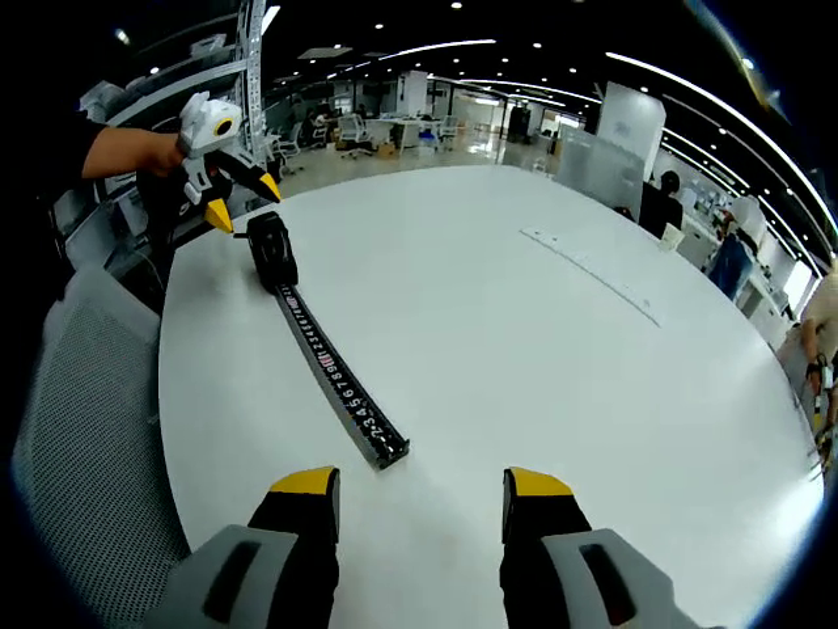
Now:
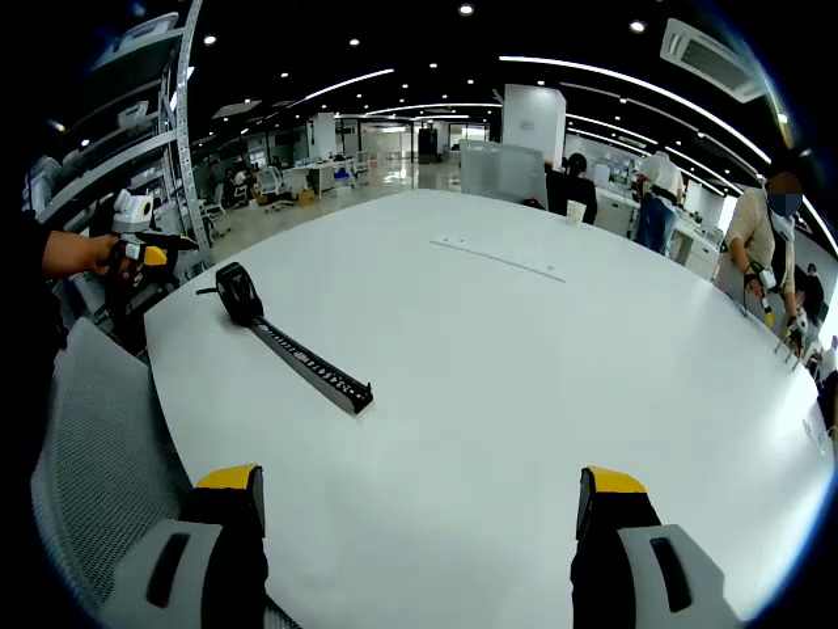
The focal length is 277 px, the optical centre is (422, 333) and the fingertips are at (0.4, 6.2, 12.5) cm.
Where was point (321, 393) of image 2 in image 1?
[339, 419]
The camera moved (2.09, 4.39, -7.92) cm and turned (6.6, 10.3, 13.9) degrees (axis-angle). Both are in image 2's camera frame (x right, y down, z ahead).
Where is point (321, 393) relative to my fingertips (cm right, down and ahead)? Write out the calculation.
Same point in image 1: (339, 419)
Lens distortion: small
Without the rotation = (339, 419) rotated by (-6.6, -10.3, -13.9) degrees = (307, 489)
Shift in y = 489 − 393 = 96 px
Pixels from centre = 489 − 333 = 156 px
Depth = (focal length × move down − pixels from centre × move ahead) ÷ shift = (277 × 4.39 − 156 × (-7.92)) ÷ 96 = (1216.03 − (-1235.52)) ÷ 96 = 2451.55 ÷ 96 = 25.5 cm
Right of the camera ≈ -10.0 cm
Down from the camera ≈ 5.9 cm
Offset = (right, down, depth) − fingertips = (-10.0, 5.9, 25.5) − (0.4, 6.2, 12.5) = (-10.4, -0.3, 13.0) cm
Between the fingers? no
